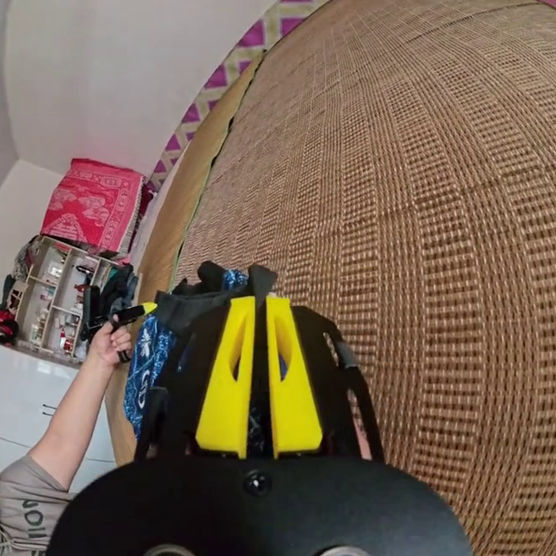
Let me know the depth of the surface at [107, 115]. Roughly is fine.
Estimated at 1.9 meters.
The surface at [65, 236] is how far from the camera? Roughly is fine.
Around 2.4 meters.
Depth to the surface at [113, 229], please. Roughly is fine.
2.7 meters or so.
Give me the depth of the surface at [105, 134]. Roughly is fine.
2.2 meters, roughly.
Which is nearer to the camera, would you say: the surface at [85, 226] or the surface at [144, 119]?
Closer: the surface at [144, 119]
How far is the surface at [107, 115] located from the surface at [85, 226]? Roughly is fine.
They're about 1.4 meters apart.
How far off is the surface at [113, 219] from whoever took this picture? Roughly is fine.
Approximately 2.7 meters.
